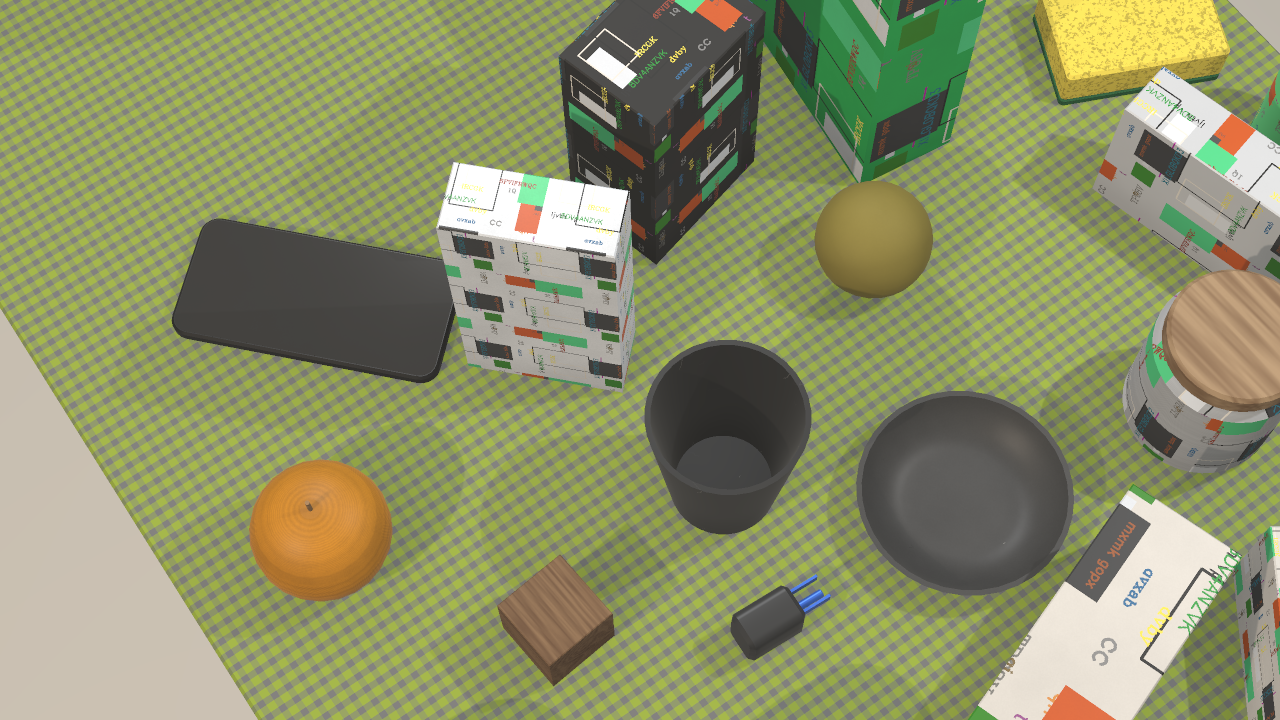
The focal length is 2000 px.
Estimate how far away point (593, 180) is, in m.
1.133
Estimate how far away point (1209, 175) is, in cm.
108.6
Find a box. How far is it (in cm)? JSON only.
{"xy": [664, 108], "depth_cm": 102.1}
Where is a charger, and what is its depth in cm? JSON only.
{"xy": [773, 619], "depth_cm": 104.9}
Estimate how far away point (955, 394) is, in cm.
110.7
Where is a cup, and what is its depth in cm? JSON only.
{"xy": [726, 431], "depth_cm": 111.4}
